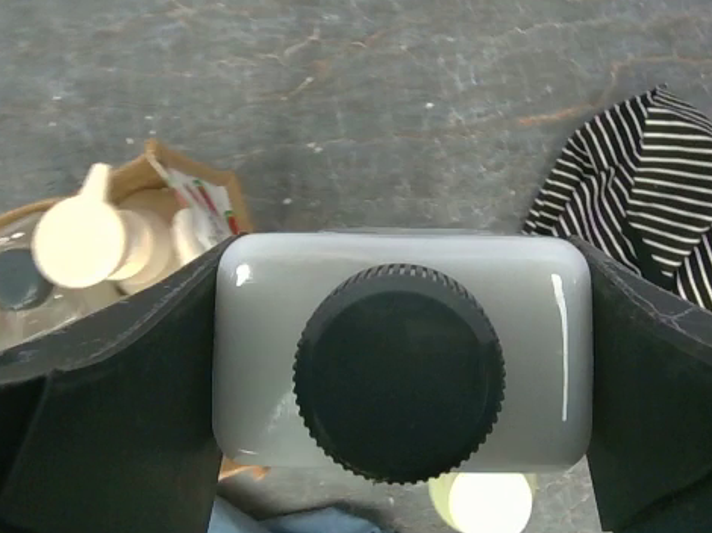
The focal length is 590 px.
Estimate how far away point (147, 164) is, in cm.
37.3
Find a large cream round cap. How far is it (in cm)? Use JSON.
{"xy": [82, 235], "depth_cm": 30.7}
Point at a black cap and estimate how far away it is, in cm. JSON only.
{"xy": [399, 374], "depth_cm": 9.6}
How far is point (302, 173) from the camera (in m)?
0.52
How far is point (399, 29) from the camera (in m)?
0.54
